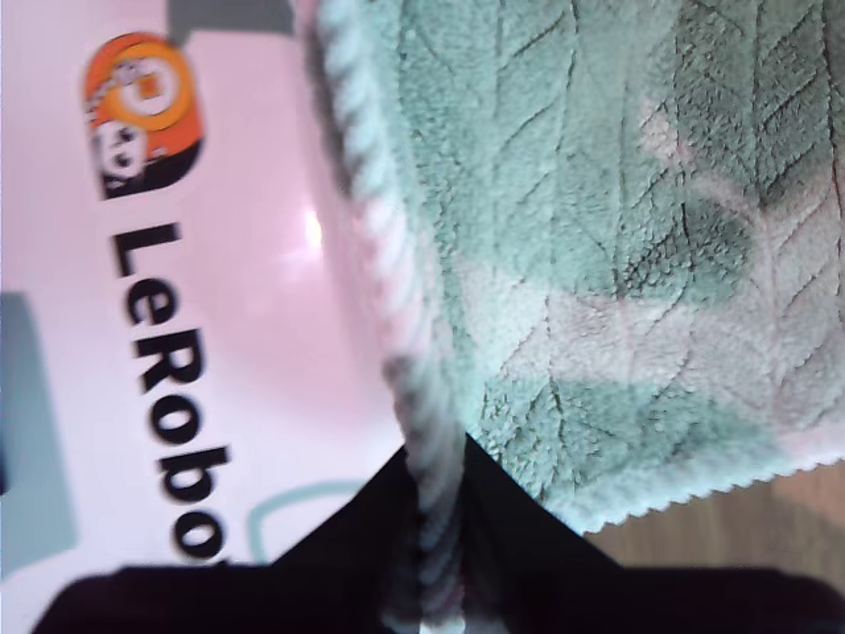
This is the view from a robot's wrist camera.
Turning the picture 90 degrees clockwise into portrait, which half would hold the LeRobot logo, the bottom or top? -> top
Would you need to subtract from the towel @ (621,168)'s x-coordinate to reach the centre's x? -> yes
